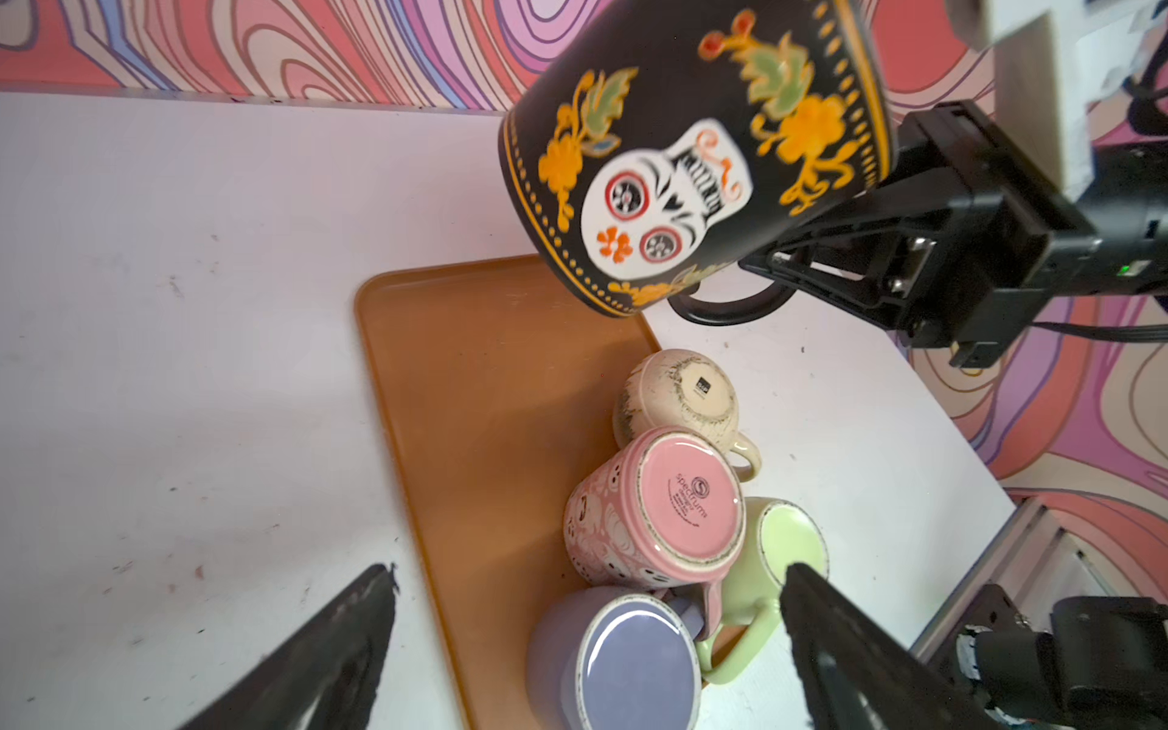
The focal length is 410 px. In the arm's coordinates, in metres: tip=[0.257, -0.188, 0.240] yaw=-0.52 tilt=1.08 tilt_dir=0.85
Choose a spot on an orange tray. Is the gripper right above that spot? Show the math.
Orange tray: at (500, 366)
Going straight down, the gripper lands at: (466, 629)
Error right in the picture ≈ 0.001 m
Error up in the picture ≈ 0.189 m
Picture right, in the arm's axes = (cos(yaw), sin(yaw)) = (cos(-0.52), sin(-0.52)) = (0.868, -0.497)
Picture up, in the arm's axes = (-sin(yaw), cos(yaw)) = (0.497, 0.868)
Move = error right × picture right + error up × picture up = 0.001 × (0.868, -0.497) + 0.189 × (0.497, 0.868) = (0.095, 0.164) m
New position = tip + move = (0.257, -0.188) + (0.095, 0.164) = (0.352, -0.024) m
Length of the move = √(0.095² + 0.164²) = 0.190 m
Lined up (within 0.02 m)? 0.190 ≥ 0.02, so no
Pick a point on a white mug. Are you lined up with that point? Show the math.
White mug: at (679, 391)
Going straight down, the gripper lands at: (466, 629)
Error right in the picture ≈ 0.125 m
Error up in the picture ≈ 0.142 m
Picture right, in the arm's axes = (cos(yaw), sin(yaw)) = (cos(-0.52), sin(-0.52)) = (0.868, -0.497)
Picture up, in the arm's axes = (-sin(yaw), cos(yaw)) = (0.497, 0.868)
Move = error right × picture right + error up × picture up = 0.125 × (0.868, -0.497) + 0.142 × (0.497, 0.868) = (0.179, 0.061) m
New position = tip + move = (0.257, -0.188) + (0.179, 0.061) = (0.436, -0.127) m
Length of the move = √(0.179² + 0.061²) = 0.189 m
Lined up (within 0.02 m)? 0.189 ≥ 0.02, so no
